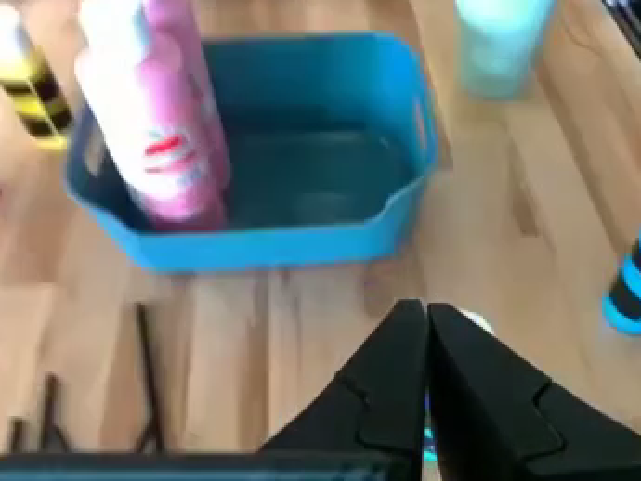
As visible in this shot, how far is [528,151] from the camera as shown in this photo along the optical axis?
43.3 cm

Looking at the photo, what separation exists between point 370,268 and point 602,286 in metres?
0.144

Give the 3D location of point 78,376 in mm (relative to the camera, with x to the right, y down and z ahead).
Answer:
(-133, 75, 344)

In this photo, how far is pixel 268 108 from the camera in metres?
0.433

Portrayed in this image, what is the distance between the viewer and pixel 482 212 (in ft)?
1.312

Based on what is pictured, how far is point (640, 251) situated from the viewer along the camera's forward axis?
300 millimetres

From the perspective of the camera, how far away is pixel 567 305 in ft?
1.153

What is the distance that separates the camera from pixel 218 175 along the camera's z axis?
0.398 meters

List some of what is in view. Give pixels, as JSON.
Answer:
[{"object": "blue-grey tray", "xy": [326, 214]}]

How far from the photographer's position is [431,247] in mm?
385

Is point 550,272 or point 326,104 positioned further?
point 326,104

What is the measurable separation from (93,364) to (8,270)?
97 mm

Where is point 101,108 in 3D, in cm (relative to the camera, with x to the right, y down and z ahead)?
(-10.2, -6.2, 29.0)

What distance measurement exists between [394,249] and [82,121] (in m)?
0.198

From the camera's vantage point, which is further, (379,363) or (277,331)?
(277,331)

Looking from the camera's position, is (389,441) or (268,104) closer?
(389,441)

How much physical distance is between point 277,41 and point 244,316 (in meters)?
0.180

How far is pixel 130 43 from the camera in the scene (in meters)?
0.272
